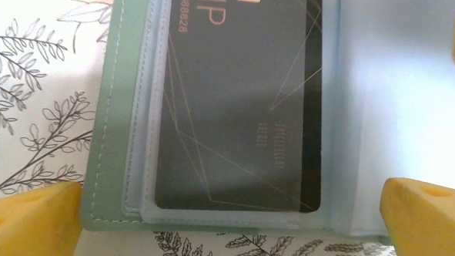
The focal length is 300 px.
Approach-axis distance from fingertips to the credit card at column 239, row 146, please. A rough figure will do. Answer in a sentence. Looking down the gripper's axis, the fingertips are behind the credit card at column 239, row 146 by 1 cm.
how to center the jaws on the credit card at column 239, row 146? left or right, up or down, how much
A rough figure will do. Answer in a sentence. Pointing the fingers straight at the credit card at column 239, row 146 calls for a shift of 0 cm to the right and 1 cm up.
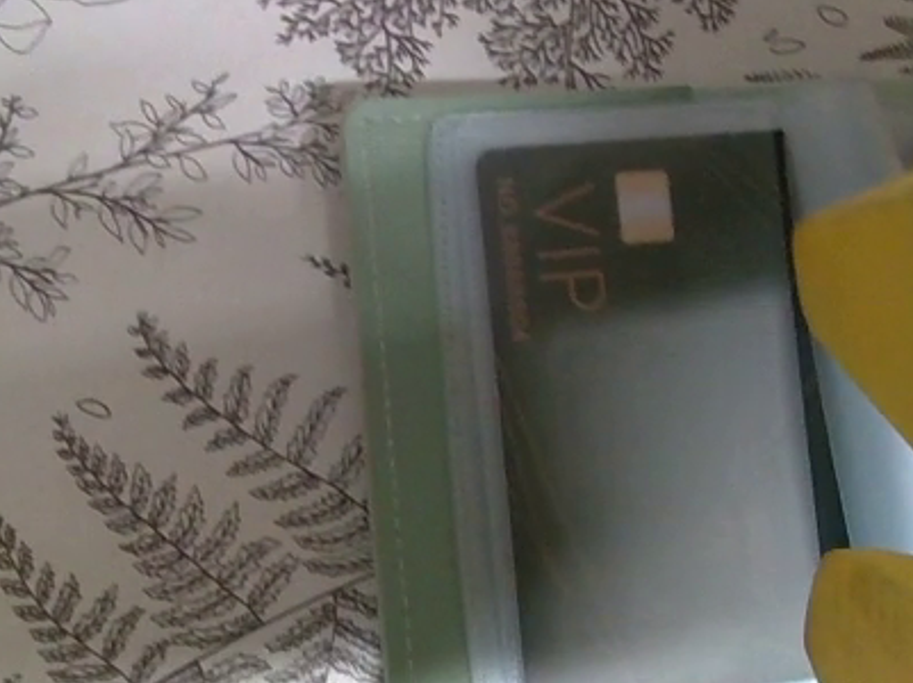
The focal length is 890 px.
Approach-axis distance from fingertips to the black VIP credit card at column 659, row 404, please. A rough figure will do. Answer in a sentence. Looking down the gripper's axis, the fingertips are behind the black VIP credit card at column 659, row 404 by 5 cm.
